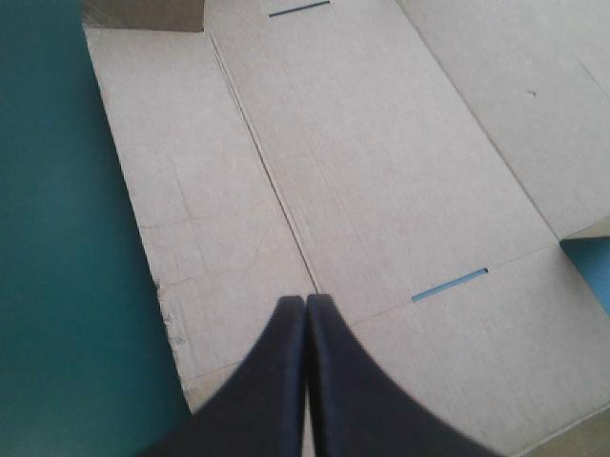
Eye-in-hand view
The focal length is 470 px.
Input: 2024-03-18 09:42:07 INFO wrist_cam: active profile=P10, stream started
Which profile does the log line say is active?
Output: P10
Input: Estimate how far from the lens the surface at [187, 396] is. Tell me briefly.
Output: Depth: 27.1 cm.
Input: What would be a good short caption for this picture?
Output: Unfolded cardboard on a teal surface
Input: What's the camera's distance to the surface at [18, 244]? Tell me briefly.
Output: Maybe 30.9 cm.
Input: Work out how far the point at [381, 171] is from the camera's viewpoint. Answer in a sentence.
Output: The camera is 35.6 cm from the point at [381, 171].
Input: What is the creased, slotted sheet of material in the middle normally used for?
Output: It is normally folded into a box for packing or storing things.
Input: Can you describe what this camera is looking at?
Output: A large piece of flattened or unfolded cardboard with creases and narrow slots lies on a dark teal surface. A bluer patch shows at the right edge, and a dark, pointed shape, probably part of the gripper, juts up from the bottom.
